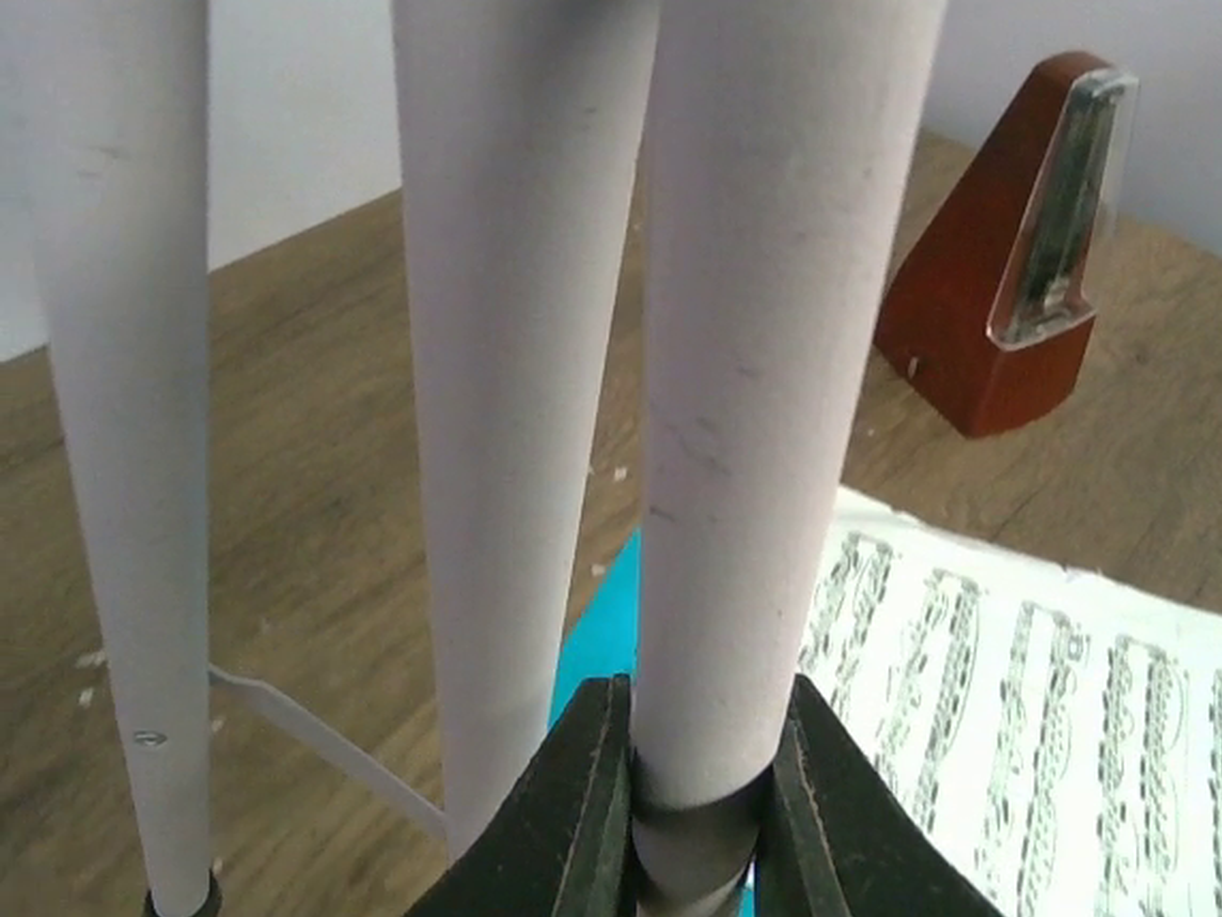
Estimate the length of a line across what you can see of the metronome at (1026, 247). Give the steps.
Real span ≈ 20.3 cm
Edge pixels: (944, 412), (1116, 68)
Apparent span = √((1116 - 944)² + (412 - 68)²) = 385 px
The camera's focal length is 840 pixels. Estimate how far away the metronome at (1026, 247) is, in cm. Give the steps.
Depth = focal length × real span / apparent span = 840 × 20.3 / 385 = 44.3 cm
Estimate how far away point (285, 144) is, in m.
0.57
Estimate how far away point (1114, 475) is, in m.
0.49
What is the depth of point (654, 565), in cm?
6.5
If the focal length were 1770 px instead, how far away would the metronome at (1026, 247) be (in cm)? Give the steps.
Depth = focal length × real span / apparent span = 1770 × 20.3 / 385 = 93.3 cm
